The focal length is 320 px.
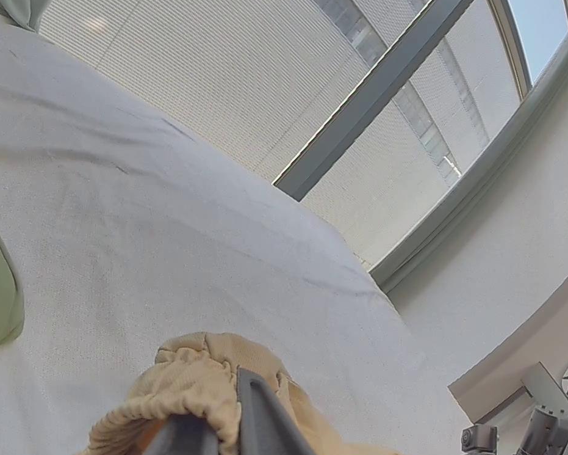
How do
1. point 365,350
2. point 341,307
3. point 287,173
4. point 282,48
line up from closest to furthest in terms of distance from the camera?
point 365,350 < point 341,307 < point 282,48 < point 287,173

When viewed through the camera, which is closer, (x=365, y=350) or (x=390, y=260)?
(x=365, y=350)

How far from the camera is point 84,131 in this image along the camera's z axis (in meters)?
0.485

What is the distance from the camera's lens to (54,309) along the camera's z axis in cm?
23.0

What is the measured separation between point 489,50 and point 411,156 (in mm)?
836

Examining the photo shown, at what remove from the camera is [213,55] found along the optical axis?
3.667ft

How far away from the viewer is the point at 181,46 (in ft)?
3.403

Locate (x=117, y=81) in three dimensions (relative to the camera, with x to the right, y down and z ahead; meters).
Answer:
(-0.606, -0.549, 1.000)

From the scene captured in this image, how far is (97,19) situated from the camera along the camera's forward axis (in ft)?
2.741

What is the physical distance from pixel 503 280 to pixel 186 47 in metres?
2.106

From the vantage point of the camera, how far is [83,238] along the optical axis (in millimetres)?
316

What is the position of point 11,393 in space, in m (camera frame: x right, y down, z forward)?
(-0.183, 0.121, 0.154)

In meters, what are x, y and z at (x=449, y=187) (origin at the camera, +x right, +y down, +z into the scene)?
(1.138, -0.261, 2.087)

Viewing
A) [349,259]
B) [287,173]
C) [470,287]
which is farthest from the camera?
[470,287]

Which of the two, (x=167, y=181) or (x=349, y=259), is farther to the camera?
(x=349, y=259)

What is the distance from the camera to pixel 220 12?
102.7cm

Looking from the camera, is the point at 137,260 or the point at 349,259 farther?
the point at 349,259

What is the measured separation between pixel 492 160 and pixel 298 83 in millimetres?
1390

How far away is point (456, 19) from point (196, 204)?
5.114 feet

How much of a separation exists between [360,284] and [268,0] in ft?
3.772

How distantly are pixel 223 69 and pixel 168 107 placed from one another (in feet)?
0.901

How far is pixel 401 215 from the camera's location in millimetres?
2066

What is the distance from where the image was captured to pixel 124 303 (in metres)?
0.300
